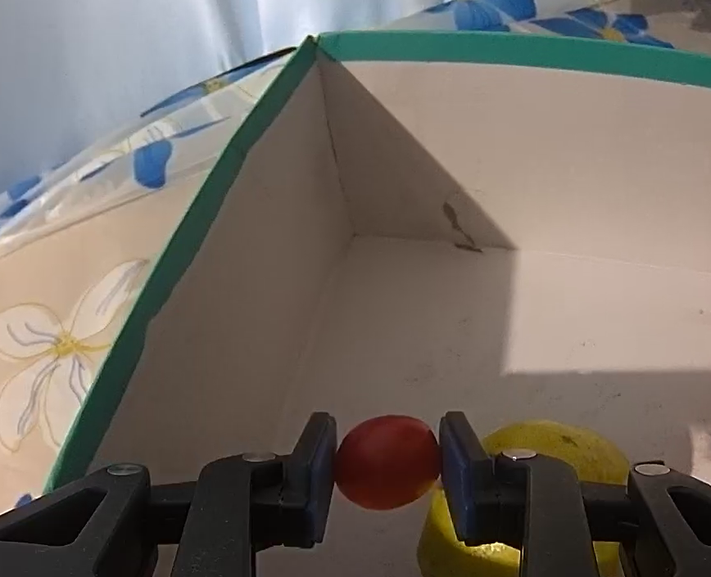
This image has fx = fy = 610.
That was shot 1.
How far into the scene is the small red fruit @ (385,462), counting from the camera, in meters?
0.126 m
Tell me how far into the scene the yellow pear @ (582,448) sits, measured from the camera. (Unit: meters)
0.152 m
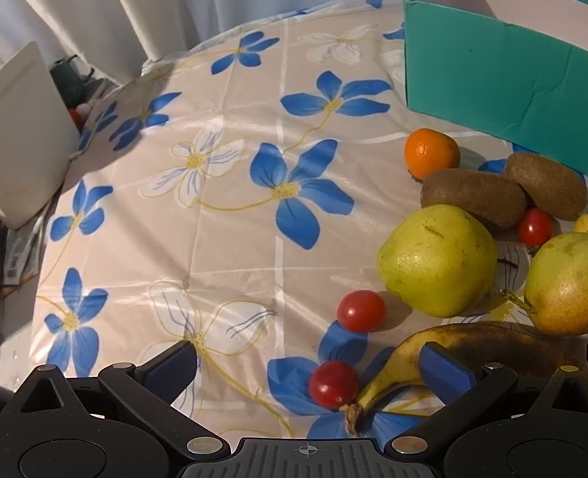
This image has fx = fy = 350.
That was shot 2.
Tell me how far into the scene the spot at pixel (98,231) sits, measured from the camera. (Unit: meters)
0.305 m
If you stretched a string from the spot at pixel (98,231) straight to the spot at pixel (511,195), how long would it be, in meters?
0.349 m
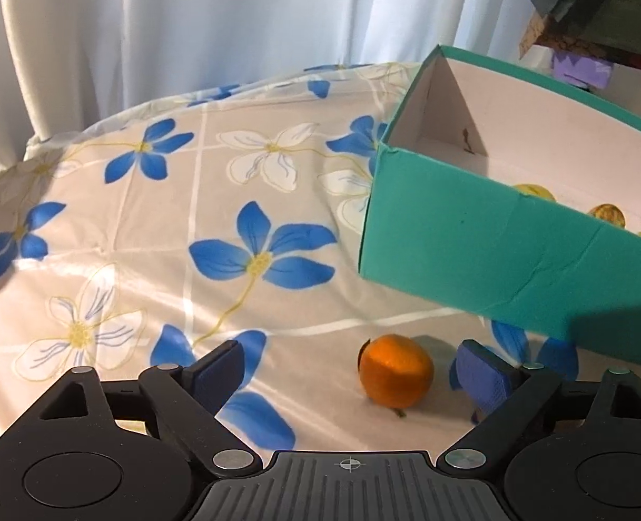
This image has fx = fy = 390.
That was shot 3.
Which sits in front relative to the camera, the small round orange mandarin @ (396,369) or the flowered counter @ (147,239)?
The small round orange mandarin
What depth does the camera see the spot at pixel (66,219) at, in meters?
0.304 m
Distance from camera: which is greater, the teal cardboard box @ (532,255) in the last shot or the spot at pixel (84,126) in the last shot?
The spot at pixel (84,126) in the last shot
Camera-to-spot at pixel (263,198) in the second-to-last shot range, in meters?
0.272 m
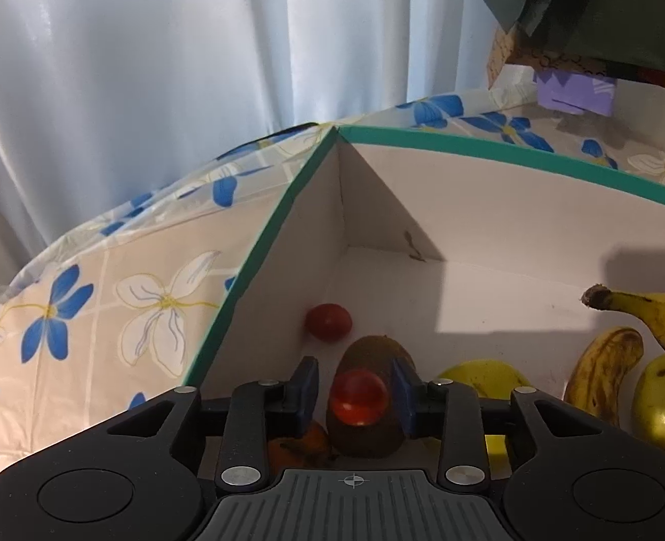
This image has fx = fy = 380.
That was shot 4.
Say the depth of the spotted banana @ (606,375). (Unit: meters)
0.171 m
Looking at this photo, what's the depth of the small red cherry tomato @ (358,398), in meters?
0.142 m
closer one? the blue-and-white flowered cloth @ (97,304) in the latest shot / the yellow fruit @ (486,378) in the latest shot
The yellow fruit
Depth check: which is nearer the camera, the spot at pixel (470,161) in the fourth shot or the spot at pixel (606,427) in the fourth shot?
The spot at pixel (606,427) in the fourth shot
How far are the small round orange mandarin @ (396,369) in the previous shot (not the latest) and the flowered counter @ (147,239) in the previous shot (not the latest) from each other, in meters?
0.213 m
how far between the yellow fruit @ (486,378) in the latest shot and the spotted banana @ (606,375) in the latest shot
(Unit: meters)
0.086 m
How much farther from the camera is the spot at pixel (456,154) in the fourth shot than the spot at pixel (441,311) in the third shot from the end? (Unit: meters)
0.041 m
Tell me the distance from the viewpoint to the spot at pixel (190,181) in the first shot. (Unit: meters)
0.326 m
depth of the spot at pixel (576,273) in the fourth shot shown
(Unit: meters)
0.239 m
